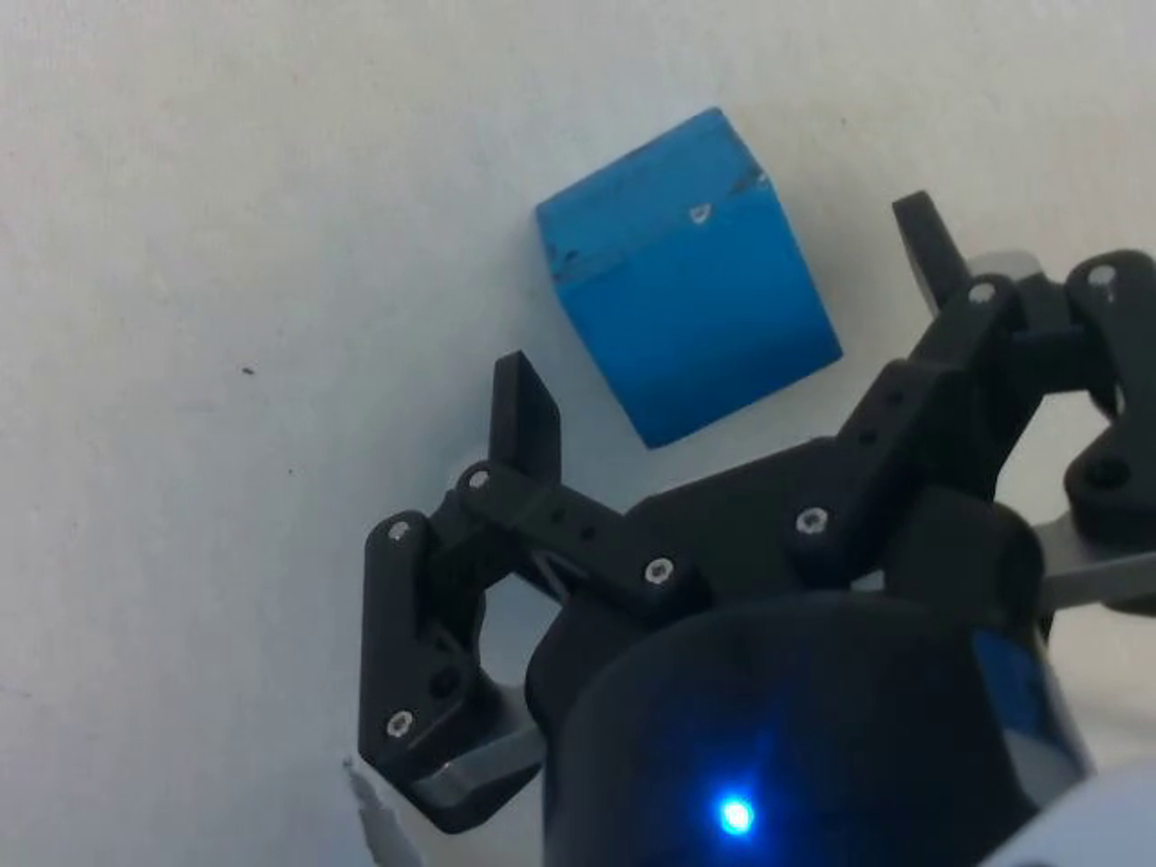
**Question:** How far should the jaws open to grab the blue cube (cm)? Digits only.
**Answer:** 4.8

